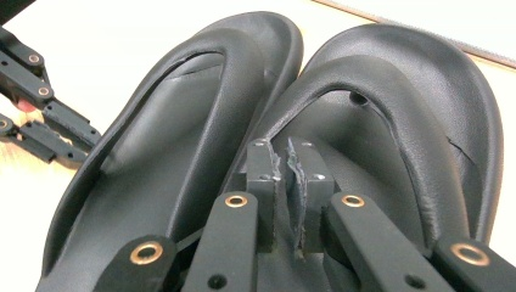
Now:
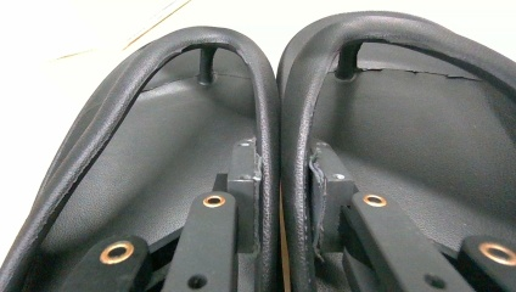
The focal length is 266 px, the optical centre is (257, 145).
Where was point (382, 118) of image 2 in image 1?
out of view
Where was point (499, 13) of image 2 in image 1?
out of view
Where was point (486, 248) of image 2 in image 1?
on the gripper
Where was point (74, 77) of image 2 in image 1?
out of view
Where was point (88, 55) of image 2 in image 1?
out of view
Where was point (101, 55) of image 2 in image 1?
out of view
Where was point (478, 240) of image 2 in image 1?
on the gripper
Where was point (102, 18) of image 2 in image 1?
out of view
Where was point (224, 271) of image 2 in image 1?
on the gripper
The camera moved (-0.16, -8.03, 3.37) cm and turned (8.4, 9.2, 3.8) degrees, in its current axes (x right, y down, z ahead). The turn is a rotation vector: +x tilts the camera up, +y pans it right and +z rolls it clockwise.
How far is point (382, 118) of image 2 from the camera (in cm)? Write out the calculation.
Same point in image 1: out of view, so can't triangulate
Depth ≈ 16.2 cm
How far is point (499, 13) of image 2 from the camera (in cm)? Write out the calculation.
Same point in image 1: out of view, so can't triangulate
Depth ≈ 25.1 cm
